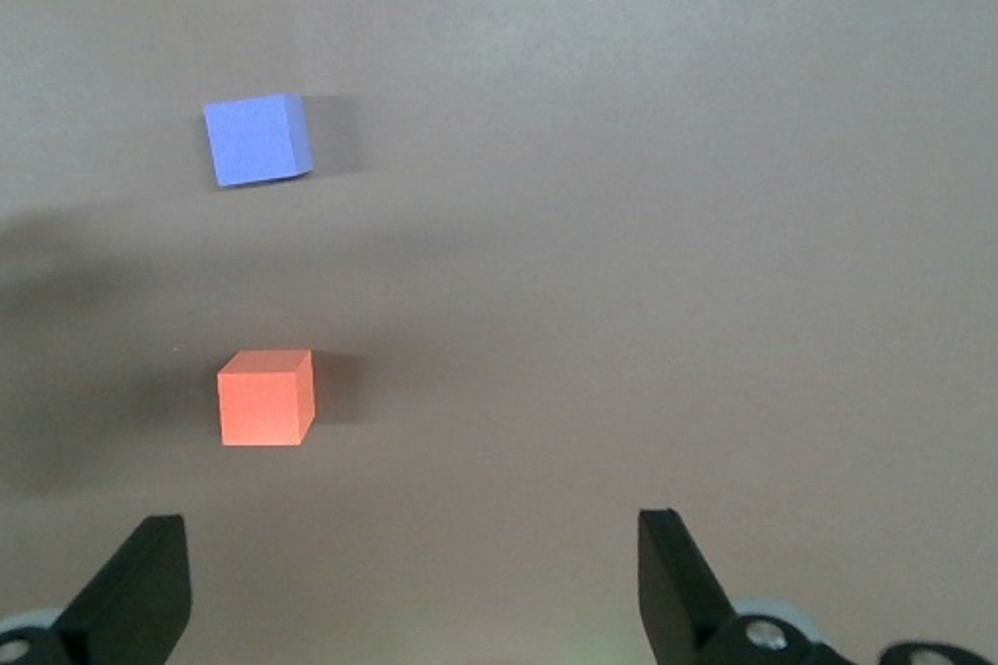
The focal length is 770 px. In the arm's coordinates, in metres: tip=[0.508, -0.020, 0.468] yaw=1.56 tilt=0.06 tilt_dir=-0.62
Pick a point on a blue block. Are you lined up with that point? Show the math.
Blue block: at (258, 139)
Going straight down, the gripper lands at: (466, 222)
Error right in the picture ≈ -0.152 m
Error up in the picture ≈ 0.070 m
Picture right, in the arm's axes = (cos(yaw), sin(yaw)) = (cos(1.56), sin(1.56)) = (0.011, 1.000)
Picture up, in the arm's axes = (-sin(yaw), cos(yaw)) = (-1.000, 0.011)
Move = error right · picture right + error up · picture up = -0.152 · (0.011, 1.000) + 0.070 · (-1.000, 0.011) = (-0.072, -0.151) m
New position = tip + move = (0.508, -0.020) + (-0.072, -0.151) = (0.436, -0.171) m
Distance to move = √((-0.072)² + (-0.151)²) = 0.167 m
Lined up (within 0.02 m)? 0.167 ≥ 0.02, so no
